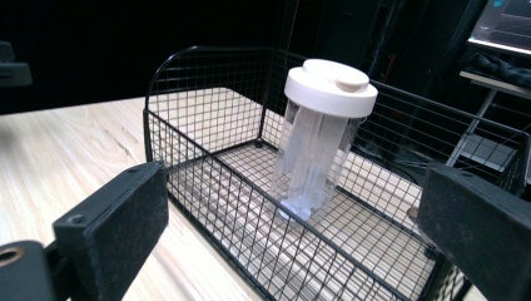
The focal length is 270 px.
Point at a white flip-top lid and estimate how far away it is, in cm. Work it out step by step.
Location: (328, 87)
Edge pixels: (288, 77), (375, 99)
Span in pixels = √((375 − 288)² + (99 − 77)²) = 90 px
Physical span ≈ 7.7 cm
Depth = focal length × physical span ÷ span in pixels = 270 × 7.7 ÷ 90 = 23.1 cm
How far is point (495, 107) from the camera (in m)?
1.585
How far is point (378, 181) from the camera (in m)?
0.446
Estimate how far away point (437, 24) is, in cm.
133.8
